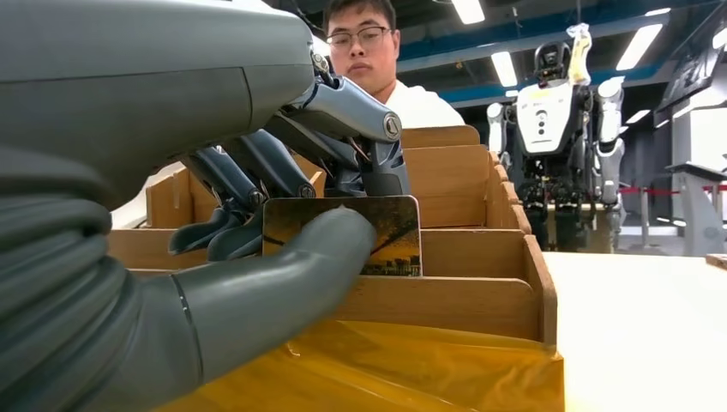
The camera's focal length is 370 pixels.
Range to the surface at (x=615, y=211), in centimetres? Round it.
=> approximately 171 centimetres
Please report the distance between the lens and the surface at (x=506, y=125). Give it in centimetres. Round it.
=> approximately 196 centimetres
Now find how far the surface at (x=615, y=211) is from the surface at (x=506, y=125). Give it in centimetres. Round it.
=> approximately 66 centimetres
